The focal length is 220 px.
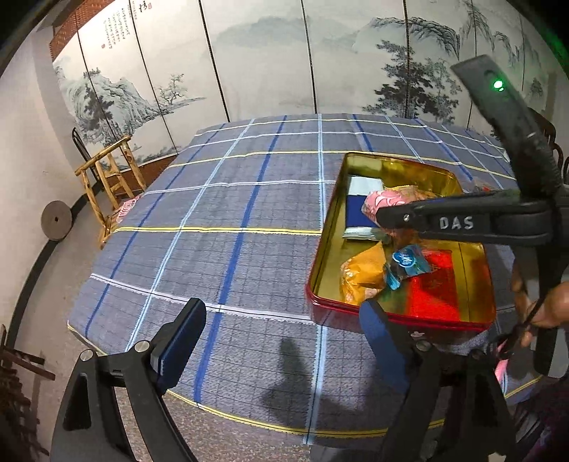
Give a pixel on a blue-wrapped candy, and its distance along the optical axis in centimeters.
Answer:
(405, 265), 18.5 centimeters

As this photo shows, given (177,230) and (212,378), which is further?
(177,230)

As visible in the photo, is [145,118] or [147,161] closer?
[145,118]

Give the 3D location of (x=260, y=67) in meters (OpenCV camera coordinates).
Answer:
(-0.118, -0.884, 0.847)

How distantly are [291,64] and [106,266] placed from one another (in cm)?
112.1

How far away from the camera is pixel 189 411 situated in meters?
0.144

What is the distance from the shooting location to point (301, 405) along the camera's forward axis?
0.469 feet

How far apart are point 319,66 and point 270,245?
1.043 meters

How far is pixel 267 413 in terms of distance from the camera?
0.462 feet

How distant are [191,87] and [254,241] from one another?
4.039ft

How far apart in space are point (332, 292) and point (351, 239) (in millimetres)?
73

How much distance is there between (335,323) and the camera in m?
0.175

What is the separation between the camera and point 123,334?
198mm

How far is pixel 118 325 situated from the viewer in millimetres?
206

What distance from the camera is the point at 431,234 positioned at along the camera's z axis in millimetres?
97

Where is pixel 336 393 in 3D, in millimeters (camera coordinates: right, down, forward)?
(44, 127, 146)

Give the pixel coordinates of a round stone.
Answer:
(56, 220)

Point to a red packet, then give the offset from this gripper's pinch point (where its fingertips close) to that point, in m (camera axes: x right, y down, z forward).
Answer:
(435, 287), offset (0.152, 0.011, 0.046)

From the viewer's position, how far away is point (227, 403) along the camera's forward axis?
14.8 centimetres

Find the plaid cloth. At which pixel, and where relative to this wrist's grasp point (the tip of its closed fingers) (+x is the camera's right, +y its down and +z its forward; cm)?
(213, 249), offset (-8.8, -2.5, 14.0)

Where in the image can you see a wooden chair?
[110,178]

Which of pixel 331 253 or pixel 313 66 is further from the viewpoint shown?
pixel 313 66
